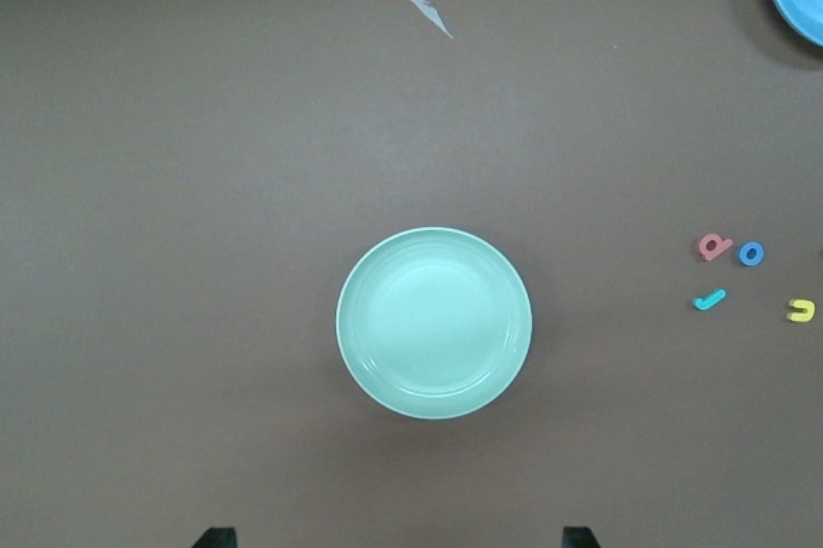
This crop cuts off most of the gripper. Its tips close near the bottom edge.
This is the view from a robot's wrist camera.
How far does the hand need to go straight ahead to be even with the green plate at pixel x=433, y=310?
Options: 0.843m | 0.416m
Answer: 0.416m
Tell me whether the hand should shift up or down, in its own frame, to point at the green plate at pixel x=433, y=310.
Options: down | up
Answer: up
